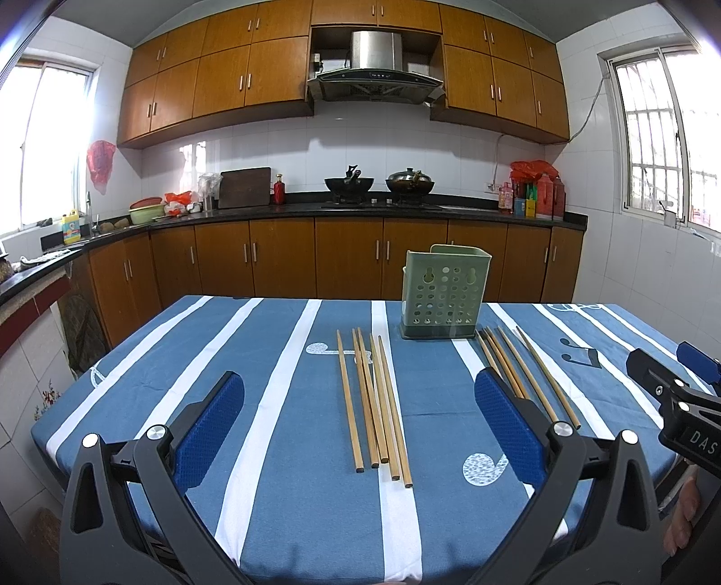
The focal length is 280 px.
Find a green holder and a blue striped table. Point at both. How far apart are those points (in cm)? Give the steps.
Green holder: pixel (444, 290), depth ≈ 41.2 cm
Blue striped table: pixel (270, 494), depth ≈ 17.7 cm
Offset across the image ≈ 26.6 cm
Depth offset = 41.2 − 17.7 = 23.5 cm
Straight-line distance = √(offset across the image² + depth offset²) = √(26.6² + 23.5²) = 35.5 cm
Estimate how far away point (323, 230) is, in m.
1.50
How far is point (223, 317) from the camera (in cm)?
49.2
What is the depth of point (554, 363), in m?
0.35
